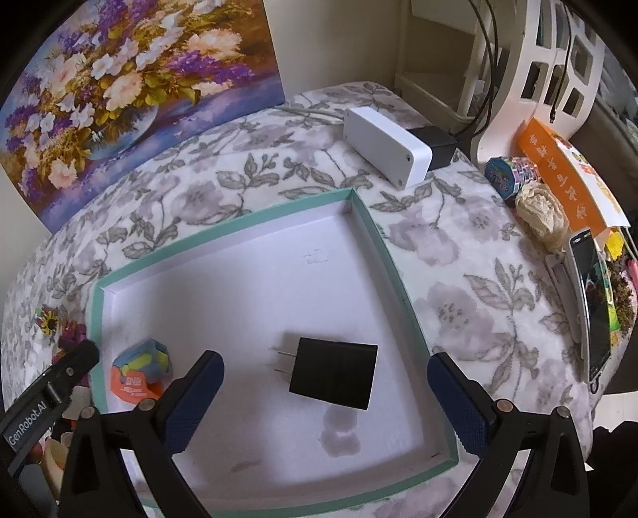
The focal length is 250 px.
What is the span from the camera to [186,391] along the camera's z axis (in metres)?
0.07

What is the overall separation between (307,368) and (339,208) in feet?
0.46

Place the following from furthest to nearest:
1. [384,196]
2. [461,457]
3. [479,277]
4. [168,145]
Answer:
[168,145]
[384,196]
[479,277]
[461,457]

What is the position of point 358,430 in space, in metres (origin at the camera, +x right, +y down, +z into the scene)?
(0.025, 0.106, 0.148)

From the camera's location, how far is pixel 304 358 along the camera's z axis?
147 mm

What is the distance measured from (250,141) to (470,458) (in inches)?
16.55

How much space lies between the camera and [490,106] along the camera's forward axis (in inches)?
7.02

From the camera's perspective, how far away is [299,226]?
0.706ft

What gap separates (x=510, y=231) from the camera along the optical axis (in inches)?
8.11

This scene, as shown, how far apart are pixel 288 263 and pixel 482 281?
17.2 cm

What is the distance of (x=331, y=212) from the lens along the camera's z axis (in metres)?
0.21

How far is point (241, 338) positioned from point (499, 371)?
21.4 cm

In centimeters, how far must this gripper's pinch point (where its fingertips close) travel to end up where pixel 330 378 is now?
2.5

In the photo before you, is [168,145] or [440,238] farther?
[168,145]

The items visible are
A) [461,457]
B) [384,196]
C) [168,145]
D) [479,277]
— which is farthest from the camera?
[168,145]

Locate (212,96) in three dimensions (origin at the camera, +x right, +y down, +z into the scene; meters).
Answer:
(-0.169, -0.281, 0.266)

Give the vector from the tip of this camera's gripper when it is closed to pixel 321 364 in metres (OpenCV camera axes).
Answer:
(-0.002, 0.015, 0.015)

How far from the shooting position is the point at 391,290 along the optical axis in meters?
0.18

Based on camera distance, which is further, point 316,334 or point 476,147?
point 476,147

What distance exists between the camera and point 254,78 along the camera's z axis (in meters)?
0.27

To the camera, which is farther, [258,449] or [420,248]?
[420,248]

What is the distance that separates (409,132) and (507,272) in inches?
6.63

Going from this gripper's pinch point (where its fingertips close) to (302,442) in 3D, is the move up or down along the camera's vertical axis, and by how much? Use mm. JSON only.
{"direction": "down", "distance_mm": 79}

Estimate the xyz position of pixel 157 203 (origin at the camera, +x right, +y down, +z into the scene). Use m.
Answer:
(-0.212, -0.099, 0.252)

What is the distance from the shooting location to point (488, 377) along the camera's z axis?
0.505 ft

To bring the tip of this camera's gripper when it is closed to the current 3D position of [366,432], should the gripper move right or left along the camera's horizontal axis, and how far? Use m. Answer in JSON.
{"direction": "right", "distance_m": 0.029}

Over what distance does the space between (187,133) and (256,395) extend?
391 millimetres
